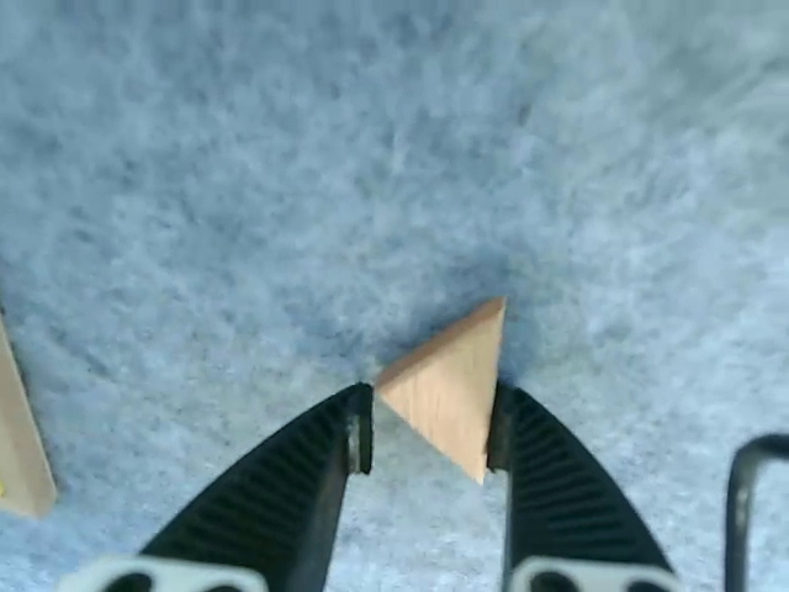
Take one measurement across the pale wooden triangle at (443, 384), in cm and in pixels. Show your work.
Actual span ≈ 2.4 cm
Opposite edges: (376, 377), (494, 390)
Span in the image = √((494 − 376)² + (390 − 377)²) = 119 px
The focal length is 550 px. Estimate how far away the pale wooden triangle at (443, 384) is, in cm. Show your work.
Depth = focal length × actual span ÷ span in the image = 550 × 2.4 ÷ 119 = 11.1 cm
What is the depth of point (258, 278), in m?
0.108
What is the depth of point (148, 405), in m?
0.138
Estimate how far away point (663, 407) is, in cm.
11.4
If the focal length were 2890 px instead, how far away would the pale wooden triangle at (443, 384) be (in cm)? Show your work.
Depth = focal length × actual span ÷ span in the image = 2890 × 2.4 ÷ 119 = 58.3 cm
